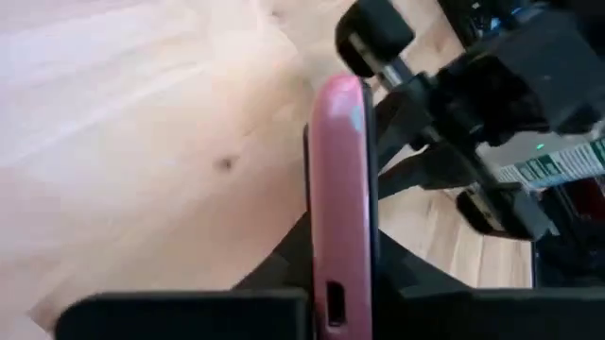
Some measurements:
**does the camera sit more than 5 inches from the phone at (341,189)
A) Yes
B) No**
B) No

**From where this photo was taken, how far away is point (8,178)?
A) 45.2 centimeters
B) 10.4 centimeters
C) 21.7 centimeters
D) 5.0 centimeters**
B) 10.4 centimeters

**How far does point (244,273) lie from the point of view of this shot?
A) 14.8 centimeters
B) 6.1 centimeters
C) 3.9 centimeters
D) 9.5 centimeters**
A) 14.8 centimeters

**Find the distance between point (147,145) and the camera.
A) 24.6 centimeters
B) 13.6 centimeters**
B) 13.6 centimeters

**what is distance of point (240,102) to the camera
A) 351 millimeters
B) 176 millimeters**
B) 176 millimeters

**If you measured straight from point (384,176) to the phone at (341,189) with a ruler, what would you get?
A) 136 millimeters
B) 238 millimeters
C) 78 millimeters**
A) 136 millimeters

